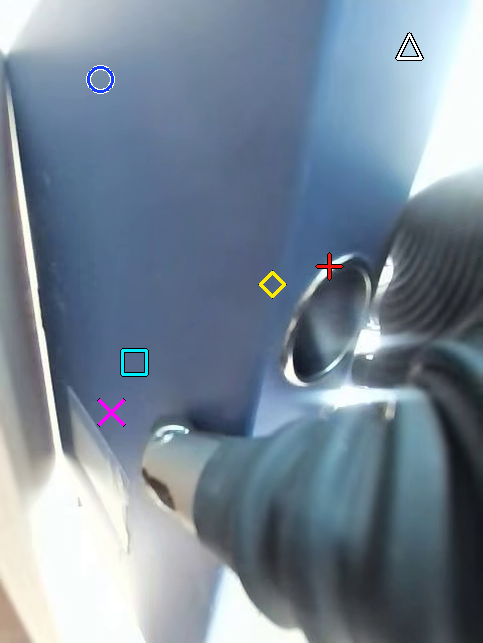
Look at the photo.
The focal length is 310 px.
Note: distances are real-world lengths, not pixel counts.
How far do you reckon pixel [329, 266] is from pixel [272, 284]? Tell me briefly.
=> 1.6 cm or so.
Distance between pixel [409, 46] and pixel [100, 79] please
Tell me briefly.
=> 8.7 cm or so.
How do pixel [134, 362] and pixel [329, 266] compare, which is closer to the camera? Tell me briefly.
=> pixel [329, 266]
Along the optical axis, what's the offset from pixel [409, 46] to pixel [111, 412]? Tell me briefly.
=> 8.0 cm more distance.
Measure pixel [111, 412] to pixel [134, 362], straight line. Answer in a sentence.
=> It's about 3.8 cm.
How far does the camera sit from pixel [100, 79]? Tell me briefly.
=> 9.9 cm.
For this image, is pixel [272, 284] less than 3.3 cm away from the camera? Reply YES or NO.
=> NO
